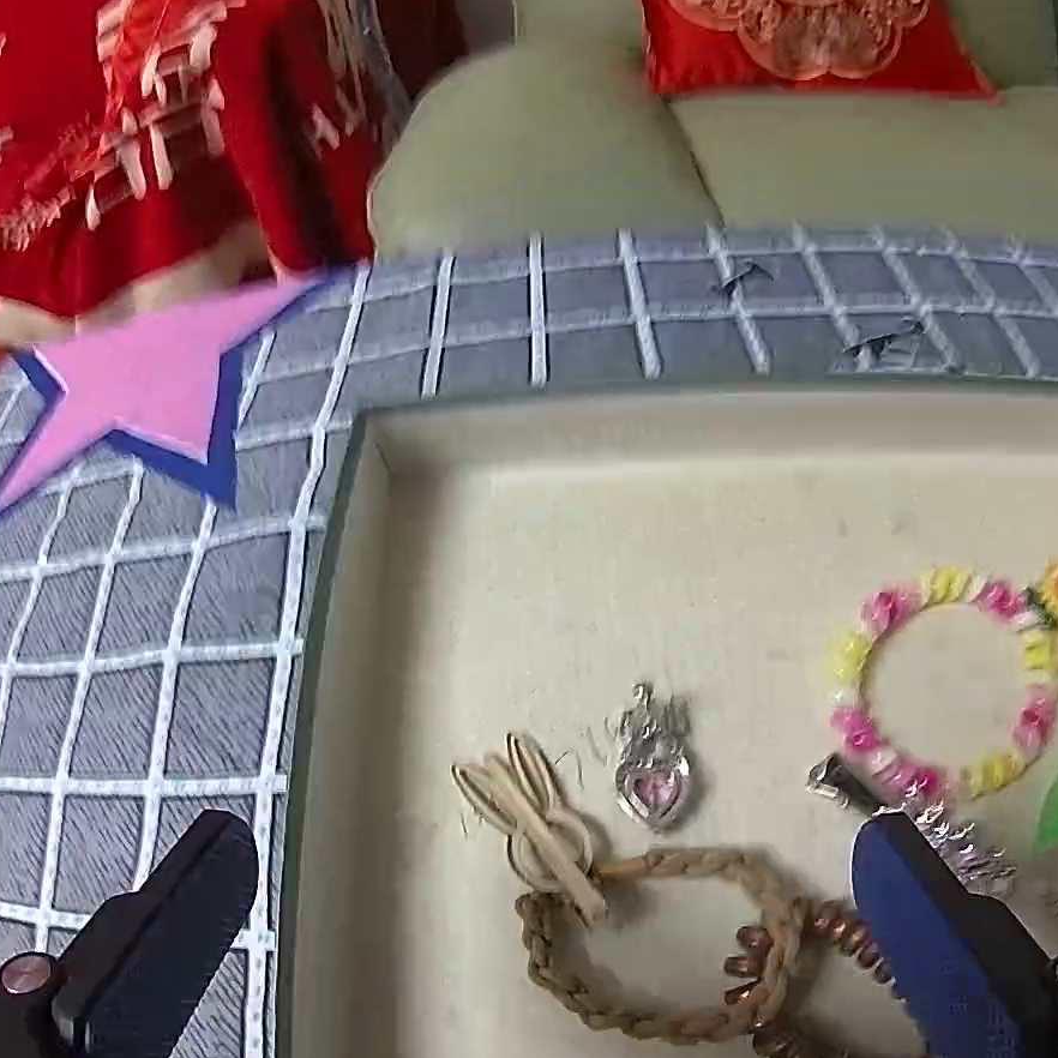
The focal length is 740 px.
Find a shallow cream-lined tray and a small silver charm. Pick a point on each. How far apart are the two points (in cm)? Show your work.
Shallow cream-lined tray: pixel (529, 558), depth ≈ 21.1 cm
Small silver charm: pixel (655, 769), depth ≈ 17.3 cm
Difference in the image plane ≈ 6.1 cm
Depth difference = 21.1 - 17.3 = 3.8 cm
Total distance = sqrt(difference in the image plane^2 + depth difference^2) = sqrt(6.1^2 + 3.8^2) = 7.2 cm
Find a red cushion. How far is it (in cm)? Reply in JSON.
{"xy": [756, 5], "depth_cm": 55.2}
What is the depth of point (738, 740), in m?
0.178
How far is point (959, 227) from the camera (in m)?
0.457
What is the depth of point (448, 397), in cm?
20.7
